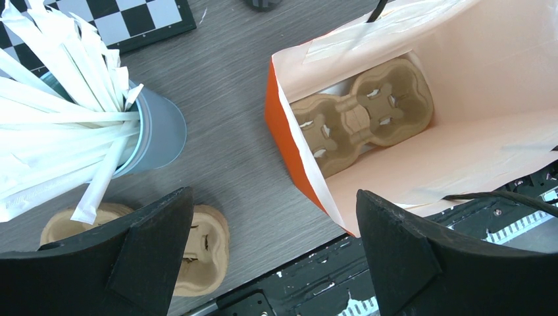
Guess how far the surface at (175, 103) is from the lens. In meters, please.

about 0.404 meters

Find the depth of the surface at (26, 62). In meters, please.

about 0.367 meters

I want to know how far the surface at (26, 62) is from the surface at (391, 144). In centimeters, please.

about 49.9 centimeters

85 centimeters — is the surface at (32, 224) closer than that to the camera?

yes

